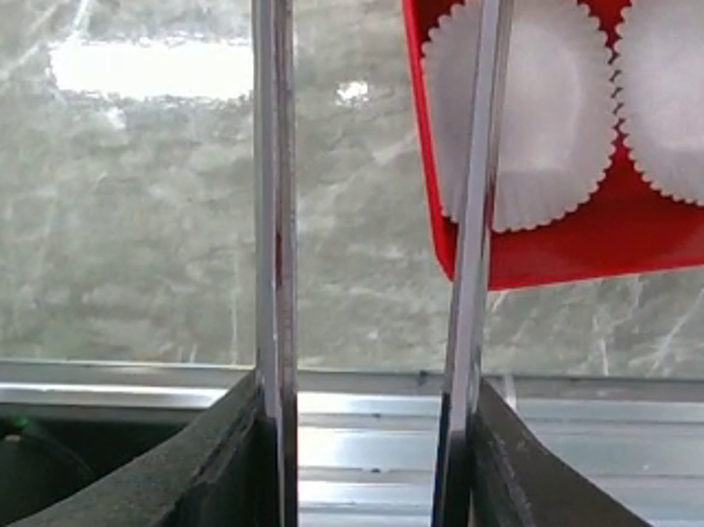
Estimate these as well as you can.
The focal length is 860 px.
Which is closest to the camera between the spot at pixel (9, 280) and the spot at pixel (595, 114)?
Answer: Looks like the spot at pixel (595, 114).
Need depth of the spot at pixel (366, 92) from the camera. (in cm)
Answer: Roughly 30.4 centimeters from the viewpoint.
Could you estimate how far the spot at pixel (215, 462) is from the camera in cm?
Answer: 10.1 centimeters from the camera.
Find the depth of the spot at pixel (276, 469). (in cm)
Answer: Estimated at 12.8 centimeters.
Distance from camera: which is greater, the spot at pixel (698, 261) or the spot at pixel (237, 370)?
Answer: The spot at pixel (237, 370) is the more distant one.
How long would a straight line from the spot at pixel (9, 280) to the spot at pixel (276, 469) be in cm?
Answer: roughly 25.2 centimeters
